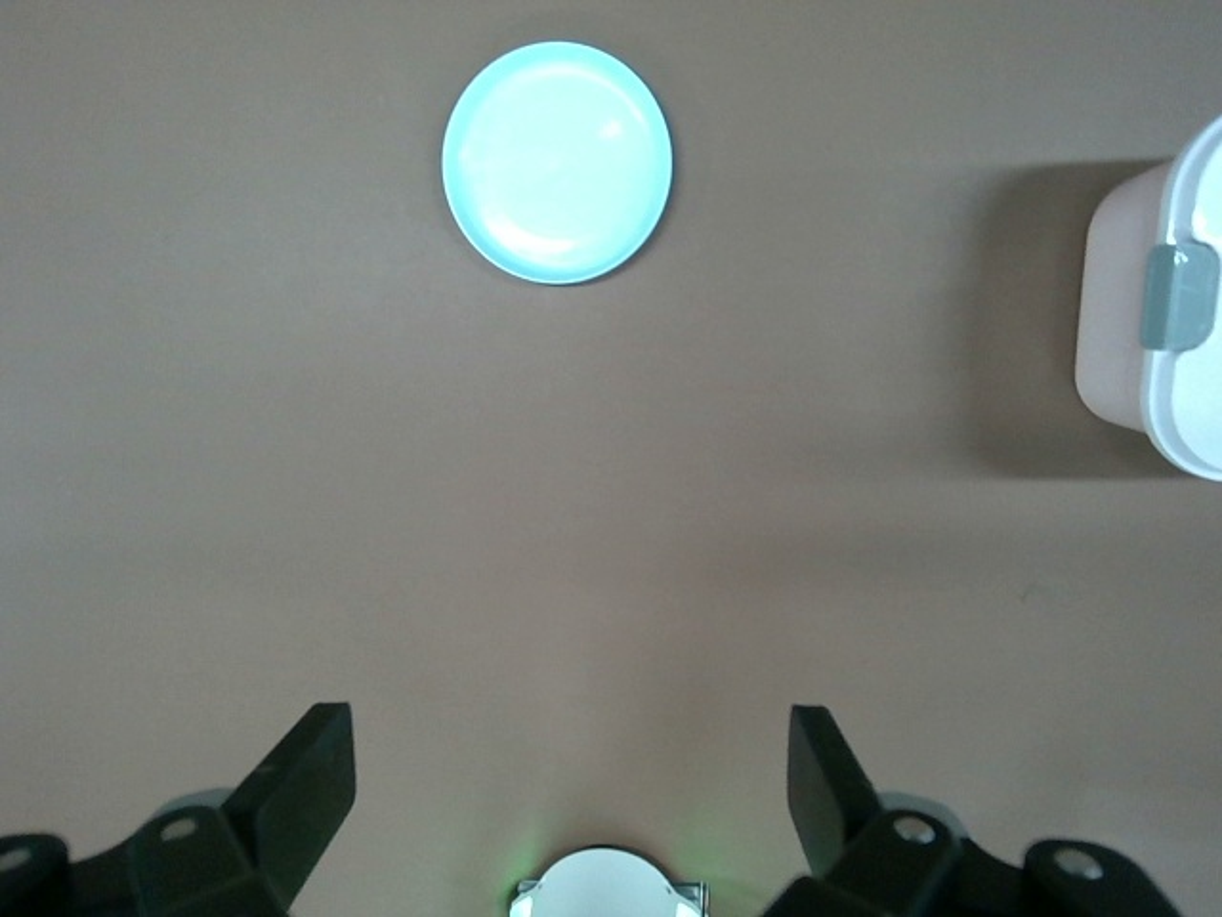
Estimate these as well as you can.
Would you mind estimating how wide the blue plate is?
184 mm
